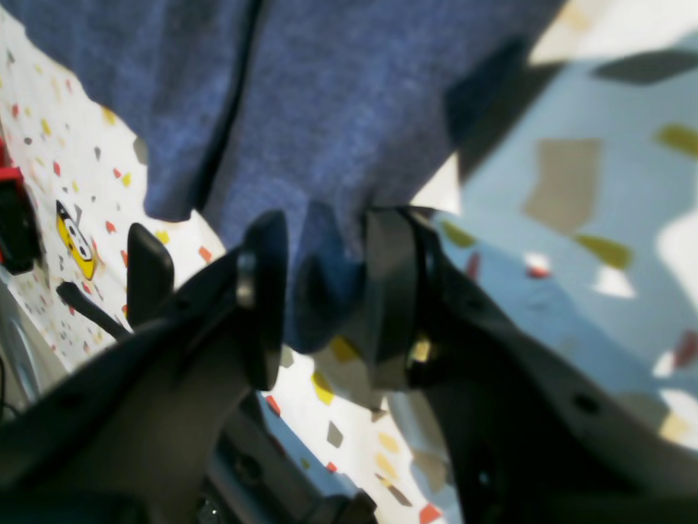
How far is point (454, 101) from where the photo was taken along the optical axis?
0.297ft

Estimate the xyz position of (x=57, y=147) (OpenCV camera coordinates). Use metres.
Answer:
(-0.180, -0.071, 0.253)

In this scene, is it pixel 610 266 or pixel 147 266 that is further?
pixel 147 266

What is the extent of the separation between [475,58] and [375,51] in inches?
1.00

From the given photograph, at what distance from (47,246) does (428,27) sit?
362 millimetres

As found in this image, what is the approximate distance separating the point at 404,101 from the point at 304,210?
41mm

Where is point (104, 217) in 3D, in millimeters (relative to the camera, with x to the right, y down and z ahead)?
(-143, -26, 240)

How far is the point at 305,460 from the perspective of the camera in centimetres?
18.0

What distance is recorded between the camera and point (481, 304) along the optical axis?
0.274 ft

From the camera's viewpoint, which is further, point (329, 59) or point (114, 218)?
point (114, 218)

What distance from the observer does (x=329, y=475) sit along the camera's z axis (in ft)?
0.565

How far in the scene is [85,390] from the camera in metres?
0.060

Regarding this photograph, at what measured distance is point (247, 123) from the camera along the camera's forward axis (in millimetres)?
135

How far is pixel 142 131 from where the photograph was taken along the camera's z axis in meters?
0.178

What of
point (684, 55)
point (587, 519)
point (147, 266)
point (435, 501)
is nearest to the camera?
point (587, 519)

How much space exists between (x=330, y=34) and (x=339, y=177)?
0.036m

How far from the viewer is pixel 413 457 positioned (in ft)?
0.450

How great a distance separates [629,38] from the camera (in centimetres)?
7.1

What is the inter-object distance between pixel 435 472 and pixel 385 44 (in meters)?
0.124

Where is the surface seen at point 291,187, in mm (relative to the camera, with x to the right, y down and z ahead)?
(-17, -22, 126)

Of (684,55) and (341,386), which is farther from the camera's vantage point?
(341,386)

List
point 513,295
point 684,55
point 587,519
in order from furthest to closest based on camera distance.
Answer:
point 513,295
point 684,55
point 587,519

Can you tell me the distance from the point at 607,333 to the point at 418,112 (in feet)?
0.203
